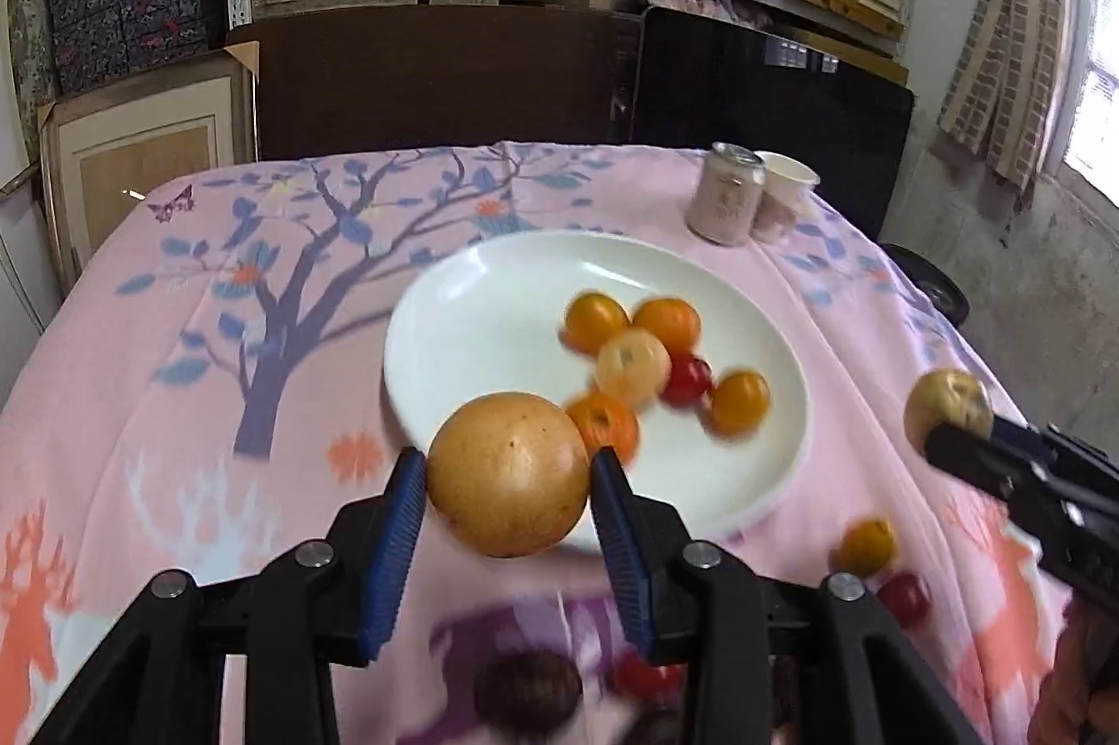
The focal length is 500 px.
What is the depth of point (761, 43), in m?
0.92
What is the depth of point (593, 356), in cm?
31.5
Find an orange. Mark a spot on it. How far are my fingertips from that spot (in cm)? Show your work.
Where the fingertips would meet: at (504, 468), depth ≈ 13.1 cm
Orange: at (672, 319), depth ≈ 28.9 cm
Ahead = object depth − fingertip depth = 28.9 − 13.1 = 15.8 cm
Right of the fingertips ≈ 10.2 cm
Down from the fingertips ≈ -4.7 cm
Total distance = √(ahead² + right² + down²) = √(15.8² + 10.2² + (-4.7)²) = 19.4 cm
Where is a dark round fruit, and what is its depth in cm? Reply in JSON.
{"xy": [524, 694], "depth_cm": 15.6}
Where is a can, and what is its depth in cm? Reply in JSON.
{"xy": [725, 202], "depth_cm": 42.9}
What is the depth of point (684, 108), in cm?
102.2
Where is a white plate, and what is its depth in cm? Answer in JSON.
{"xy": [474, 330], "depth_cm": 31.9}
